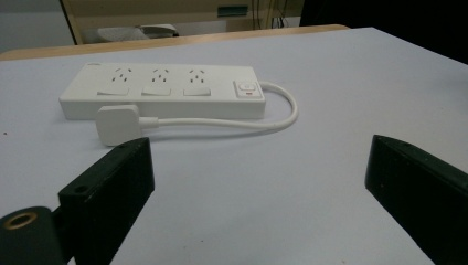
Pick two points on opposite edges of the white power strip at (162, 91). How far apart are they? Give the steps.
True span ≈ 20.9 cm
Opposite edges: (65, 91), (261, 91)
Span in the image = 261 - 65 = 196 px
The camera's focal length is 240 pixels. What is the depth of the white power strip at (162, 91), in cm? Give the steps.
Distance = focal length × true span / span in the image = 240 × 20.9 / 196 = 25.6 cm
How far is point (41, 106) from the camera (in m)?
0.264
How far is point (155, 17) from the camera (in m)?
1.329
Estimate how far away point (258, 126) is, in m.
0.256
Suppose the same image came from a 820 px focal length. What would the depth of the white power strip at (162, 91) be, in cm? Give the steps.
Distance = focal length × true span / span in the image = 820 × 20.9 / 196 = 87.4 cm
